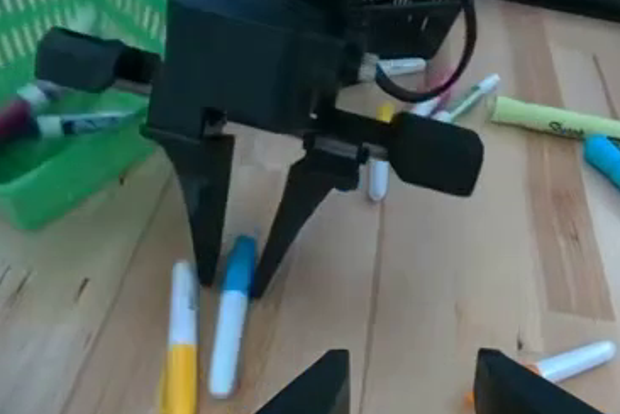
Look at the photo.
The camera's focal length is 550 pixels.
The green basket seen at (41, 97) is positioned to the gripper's left.
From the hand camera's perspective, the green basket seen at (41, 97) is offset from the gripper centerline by 4.8 cm up.
